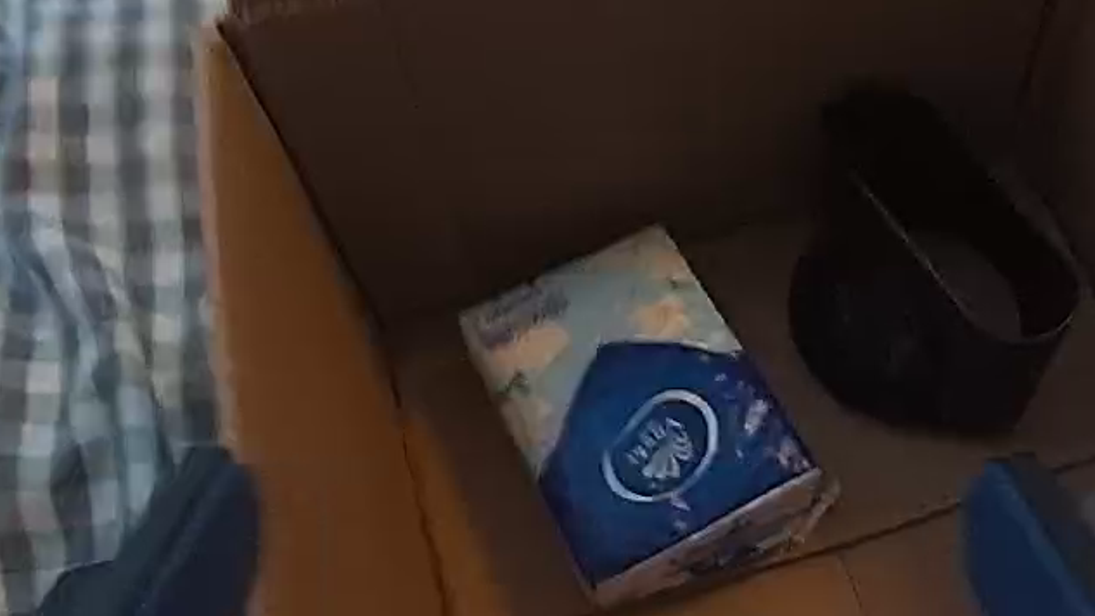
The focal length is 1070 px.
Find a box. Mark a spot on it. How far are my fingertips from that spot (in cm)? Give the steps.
Where the fingertips would meet: at (610, 462), depth ≈ 13.1 cm
Box: at (666, 461), depth ≈ 21.4 cm
Ahead = object depth − fingertip depth = 21.4 − 13.1 = 8.3 cm
Right of the fingertips ≈ 1.1 cm
Down from the fingertips ≈ 2.2 cm
Straight-line distance = √(ahead² + right² + down²) = √(8.3² + 1.1² + 2.2²) = 8.7 cm
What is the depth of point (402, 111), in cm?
20.9
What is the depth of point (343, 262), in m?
0.236
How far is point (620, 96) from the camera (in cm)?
22.2
